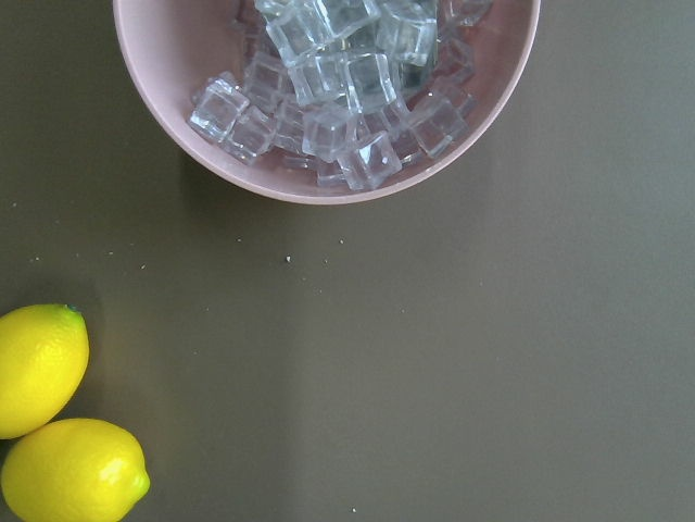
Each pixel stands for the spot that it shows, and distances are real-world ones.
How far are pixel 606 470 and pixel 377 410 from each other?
0.161 meters

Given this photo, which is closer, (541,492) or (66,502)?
(66,502)

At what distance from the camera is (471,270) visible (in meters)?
0.336

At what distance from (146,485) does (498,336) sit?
0.804ft

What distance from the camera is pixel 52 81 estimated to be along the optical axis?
1.108 feet

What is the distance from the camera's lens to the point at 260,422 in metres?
0.346

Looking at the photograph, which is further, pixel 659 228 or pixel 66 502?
pixel 659 228

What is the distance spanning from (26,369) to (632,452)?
388mm

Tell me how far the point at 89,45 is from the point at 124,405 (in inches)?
9.66

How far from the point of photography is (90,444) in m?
0.298

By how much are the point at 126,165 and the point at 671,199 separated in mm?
363

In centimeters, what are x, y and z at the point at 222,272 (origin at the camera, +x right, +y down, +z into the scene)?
(-8.6, 0.9, 34.1)

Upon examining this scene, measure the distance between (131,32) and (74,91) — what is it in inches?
4.92

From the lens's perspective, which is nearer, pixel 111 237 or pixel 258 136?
pixel 258 136

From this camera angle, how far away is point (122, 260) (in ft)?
1.124

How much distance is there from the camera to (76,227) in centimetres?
34.2

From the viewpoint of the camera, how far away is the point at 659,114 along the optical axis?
0.327 m

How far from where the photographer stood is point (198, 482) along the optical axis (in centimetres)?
34.9

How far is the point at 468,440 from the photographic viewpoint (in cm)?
34.3

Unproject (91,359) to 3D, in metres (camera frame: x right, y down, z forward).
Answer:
(-0.178, 0.069, 0.347)

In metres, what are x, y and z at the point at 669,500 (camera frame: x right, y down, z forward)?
(0.219, 0.165, 0.341)
